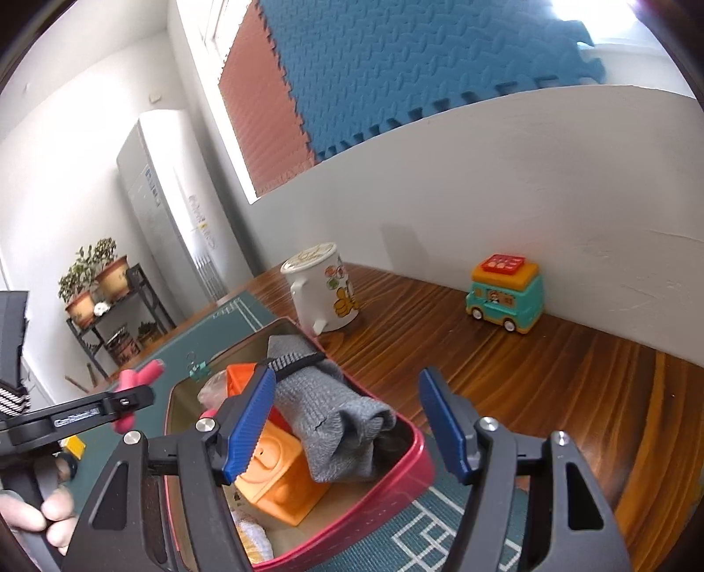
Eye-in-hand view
### how far away is pixel column 134, row 259 from the camera in this shot
Roughly is fine.
139 cm

### Given 9.6 cm, is pixel column 484, row 418 nearer the camera than that? (yes/no)
Yes

### Out of pixel column 250, row 467 and pixel column 133, row 248, which is closer in?
Pixel column 250, row 467

### How far is pixel column 405, row 415 from where the picture was taken? Roughly is fine.
21 cm

### Depth estimate for pixel column 182, row 279, please. Roughly is fine.
127 cm

### Estimate the distance from the camera to pixel column 270, row 240. Roughly is fine.
111 cm

